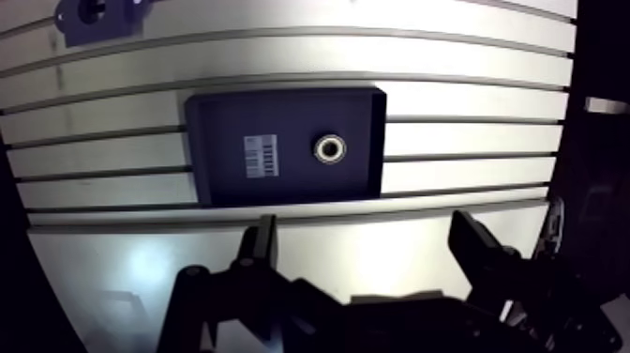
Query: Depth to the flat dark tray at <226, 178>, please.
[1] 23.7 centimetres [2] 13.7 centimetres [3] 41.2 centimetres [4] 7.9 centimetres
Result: 3
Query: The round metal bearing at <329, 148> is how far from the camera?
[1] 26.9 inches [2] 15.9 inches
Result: 2
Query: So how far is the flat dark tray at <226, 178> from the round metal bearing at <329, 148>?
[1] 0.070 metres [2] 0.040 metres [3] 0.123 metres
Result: 3
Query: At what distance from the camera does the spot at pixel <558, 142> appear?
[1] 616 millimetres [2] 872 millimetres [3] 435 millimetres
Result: 3
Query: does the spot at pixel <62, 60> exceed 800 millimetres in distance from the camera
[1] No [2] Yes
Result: 1
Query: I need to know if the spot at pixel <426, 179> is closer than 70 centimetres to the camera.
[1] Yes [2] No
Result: 1
